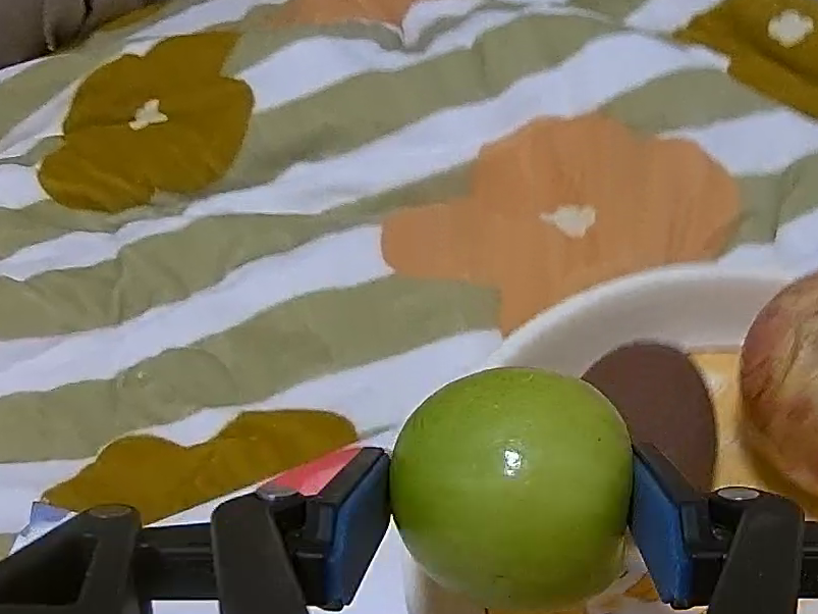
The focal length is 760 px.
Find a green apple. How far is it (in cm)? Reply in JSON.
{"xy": [510, 473], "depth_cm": 13.0}
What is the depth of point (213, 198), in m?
0.662
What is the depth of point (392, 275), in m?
0.562
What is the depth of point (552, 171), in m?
0.632
